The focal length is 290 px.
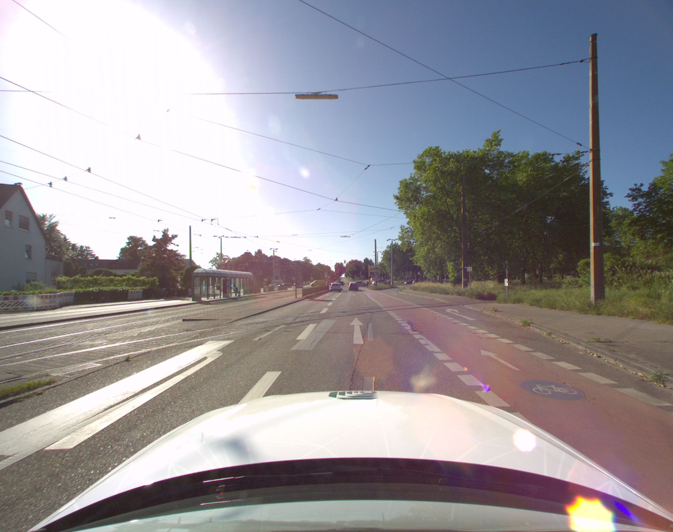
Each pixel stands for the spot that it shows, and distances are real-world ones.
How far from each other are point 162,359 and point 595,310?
13.3m

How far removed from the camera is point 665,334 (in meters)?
6.26

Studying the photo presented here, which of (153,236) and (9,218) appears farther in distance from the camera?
(153,236)

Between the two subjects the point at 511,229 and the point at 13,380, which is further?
the point at 511,229

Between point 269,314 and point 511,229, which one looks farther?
point 511,229

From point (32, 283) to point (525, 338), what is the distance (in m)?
44.3

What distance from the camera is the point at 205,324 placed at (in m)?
10.7

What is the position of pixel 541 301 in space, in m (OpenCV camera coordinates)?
(9.37, 1.60, 12.94)

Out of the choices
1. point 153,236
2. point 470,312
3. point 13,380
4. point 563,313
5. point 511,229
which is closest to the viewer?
point 13,380

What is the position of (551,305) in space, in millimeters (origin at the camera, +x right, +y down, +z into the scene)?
(9198, 1656, 12083)

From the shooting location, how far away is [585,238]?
3409 cm

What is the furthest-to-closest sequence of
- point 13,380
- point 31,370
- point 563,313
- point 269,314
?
point 269,314, point 563,313, point 31,370, point 13,380

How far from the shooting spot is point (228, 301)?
25094 mm

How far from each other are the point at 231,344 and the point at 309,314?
6421mm

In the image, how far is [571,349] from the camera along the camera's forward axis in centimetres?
613

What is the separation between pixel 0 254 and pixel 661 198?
231ft

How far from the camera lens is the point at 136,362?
5.87 m

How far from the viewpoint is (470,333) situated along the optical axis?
812 cm

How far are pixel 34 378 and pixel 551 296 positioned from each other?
17.1 metres

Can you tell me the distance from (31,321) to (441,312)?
1802cm

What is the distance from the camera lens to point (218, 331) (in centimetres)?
929

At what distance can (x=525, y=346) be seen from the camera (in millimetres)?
6458

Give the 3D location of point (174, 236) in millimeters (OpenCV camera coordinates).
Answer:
(-25659, -4533, 48186)
